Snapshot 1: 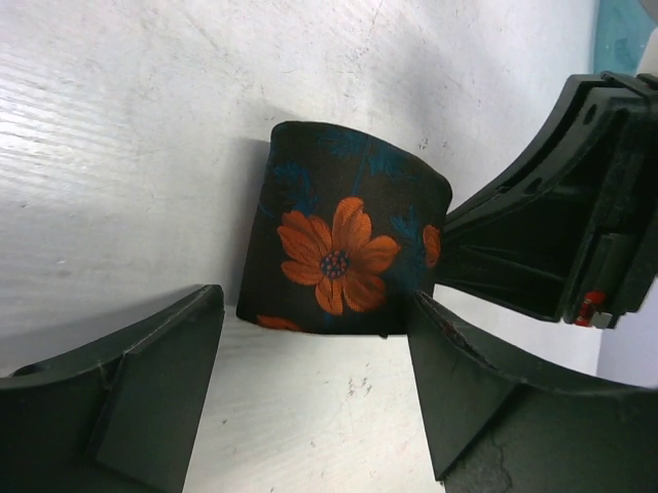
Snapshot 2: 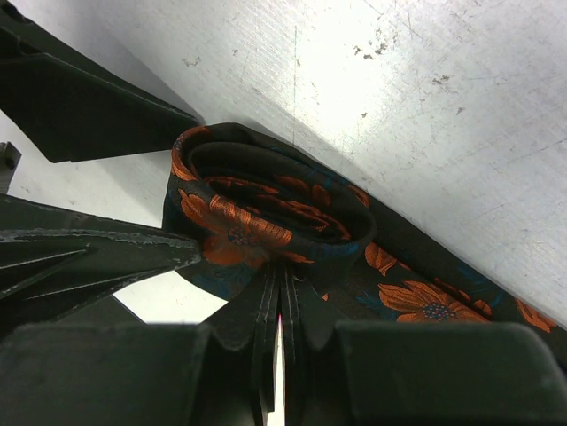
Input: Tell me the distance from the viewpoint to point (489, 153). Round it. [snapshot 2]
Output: about 0.12 m
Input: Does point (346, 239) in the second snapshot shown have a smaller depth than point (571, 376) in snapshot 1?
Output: no
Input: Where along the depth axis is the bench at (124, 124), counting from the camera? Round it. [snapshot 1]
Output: about 0.13 m
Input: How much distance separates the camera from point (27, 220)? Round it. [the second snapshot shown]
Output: about 0.09 m
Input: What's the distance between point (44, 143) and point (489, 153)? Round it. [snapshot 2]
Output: about 0.19 m
